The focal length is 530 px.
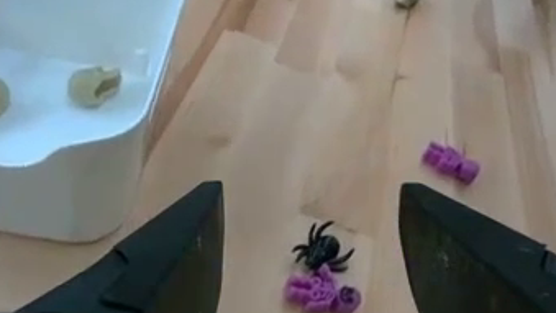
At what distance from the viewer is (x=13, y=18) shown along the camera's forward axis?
0.304 m

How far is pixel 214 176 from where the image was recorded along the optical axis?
0.971 feet

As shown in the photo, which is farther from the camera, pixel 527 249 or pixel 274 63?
pixel 274 63

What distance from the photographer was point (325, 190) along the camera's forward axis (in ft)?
1.009

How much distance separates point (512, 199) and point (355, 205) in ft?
0.353

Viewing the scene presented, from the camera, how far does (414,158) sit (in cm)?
34.2

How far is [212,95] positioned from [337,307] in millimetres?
154

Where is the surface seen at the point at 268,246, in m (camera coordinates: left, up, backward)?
(0.005, -0.045, -0.274)

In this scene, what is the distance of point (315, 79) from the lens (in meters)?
0.373

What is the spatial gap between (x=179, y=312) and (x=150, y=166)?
227mm

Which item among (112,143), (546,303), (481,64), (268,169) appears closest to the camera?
(546,303)

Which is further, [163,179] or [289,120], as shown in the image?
[289,120]

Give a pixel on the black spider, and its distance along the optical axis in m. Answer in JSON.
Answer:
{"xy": [322, 248], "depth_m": 0.274}

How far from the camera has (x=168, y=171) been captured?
291 millimetres

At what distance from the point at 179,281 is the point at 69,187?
15.9 centimetres

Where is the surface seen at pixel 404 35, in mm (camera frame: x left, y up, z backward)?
(-105, 101, -438)

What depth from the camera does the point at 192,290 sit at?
7.8cm

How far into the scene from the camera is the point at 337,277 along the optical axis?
271mm
